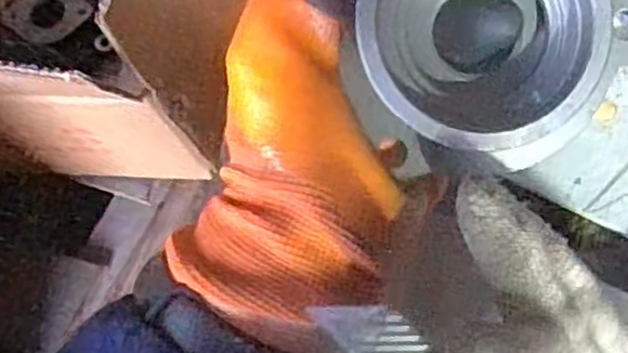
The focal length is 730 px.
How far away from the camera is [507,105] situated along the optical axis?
0.840 feet

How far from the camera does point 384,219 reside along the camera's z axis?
0.249 meters

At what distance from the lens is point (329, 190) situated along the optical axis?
0.240 meters

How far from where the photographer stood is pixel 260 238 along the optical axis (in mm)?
242

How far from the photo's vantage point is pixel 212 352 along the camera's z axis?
260mm

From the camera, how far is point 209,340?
0.257 metres

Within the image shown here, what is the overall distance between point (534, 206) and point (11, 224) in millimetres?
486

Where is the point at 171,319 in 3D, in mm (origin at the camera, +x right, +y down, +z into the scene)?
(-43, 45, 248)

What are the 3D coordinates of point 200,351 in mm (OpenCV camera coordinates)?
(-35, 57, 256)

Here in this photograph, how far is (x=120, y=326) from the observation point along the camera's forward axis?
0.812 feet

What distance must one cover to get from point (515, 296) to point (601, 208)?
353mm

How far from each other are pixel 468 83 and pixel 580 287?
8.4 cm

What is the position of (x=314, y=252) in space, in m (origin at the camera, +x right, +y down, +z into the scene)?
(0.001, 0.025, 0.244)

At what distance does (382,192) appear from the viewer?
0.248 m

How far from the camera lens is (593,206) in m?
0.528

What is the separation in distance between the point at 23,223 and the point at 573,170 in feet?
1.673
